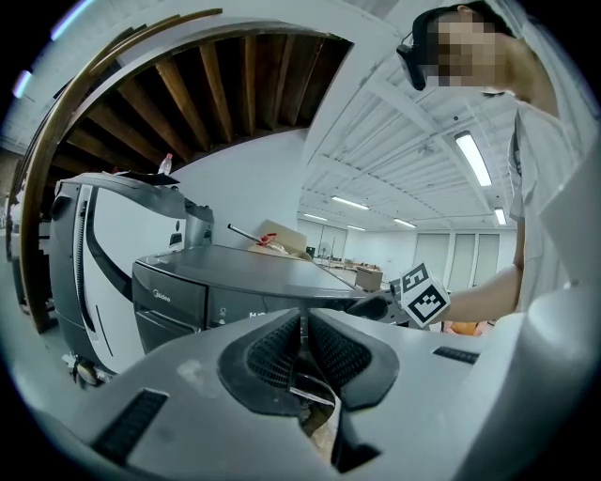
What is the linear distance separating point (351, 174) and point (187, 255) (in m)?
2.845

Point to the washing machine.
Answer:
[170,303]

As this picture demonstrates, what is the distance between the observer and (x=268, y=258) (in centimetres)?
63.8

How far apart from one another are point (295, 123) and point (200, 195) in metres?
1.428

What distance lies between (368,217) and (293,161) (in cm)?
376.8

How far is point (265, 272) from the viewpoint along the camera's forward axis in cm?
38.6

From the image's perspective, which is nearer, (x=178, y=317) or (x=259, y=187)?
(x=178, y=317)

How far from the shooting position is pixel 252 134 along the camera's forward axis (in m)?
1.374

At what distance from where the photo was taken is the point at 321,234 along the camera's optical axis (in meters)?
5.591

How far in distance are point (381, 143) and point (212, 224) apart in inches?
94.03

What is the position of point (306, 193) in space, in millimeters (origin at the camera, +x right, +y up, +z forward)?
(135, 1375, 4015)

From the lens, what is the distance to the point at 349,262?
19.314 ft

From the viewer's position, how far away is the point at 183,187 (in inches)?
50.75

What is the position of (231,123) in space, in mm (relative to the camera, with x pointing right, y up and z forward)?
(-730, 1210, 1136)

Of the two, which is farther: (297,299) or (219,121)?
(219,121)

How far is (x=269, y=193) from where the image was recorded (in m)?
1.629

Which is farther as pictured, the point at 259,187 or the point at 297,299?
the point at 259,187

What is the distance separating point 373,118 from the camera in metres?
1.283
